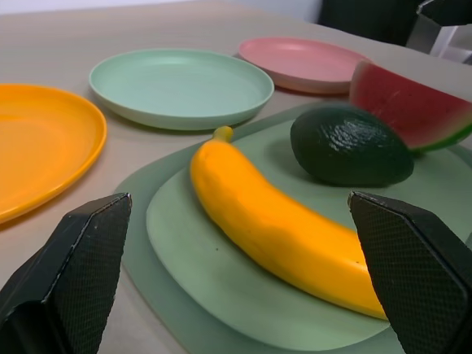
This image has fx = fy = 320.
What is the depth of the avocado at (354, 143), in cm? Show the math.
Physical span ≈ 7.7 cm
Endpoints: (291, 143), (404, 143)
Apparent span = 404 - 291 = 113 px
Depth = focal length × physical span / apparent span = 320 × 7.7 / 113 = 21.8 cm
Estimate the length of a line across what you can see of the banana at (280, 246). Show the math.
Physical span ≈ 4.0 cm
Endpoints: (263, 267), (311, 211)
Apparent span = √((311 - 263)² + (267 - 211)²) = 74 px
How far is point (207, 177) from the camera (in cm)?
18.8
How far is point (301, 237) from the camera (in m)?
0.157
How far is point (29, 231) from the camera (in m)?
0.184
